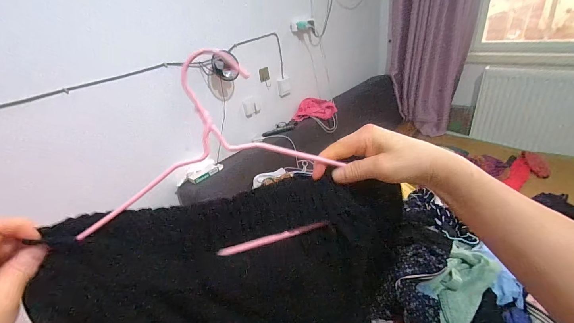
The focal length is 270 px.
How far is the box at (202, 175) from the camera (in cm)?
125.6
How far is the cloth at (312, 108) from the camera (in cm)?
173.4
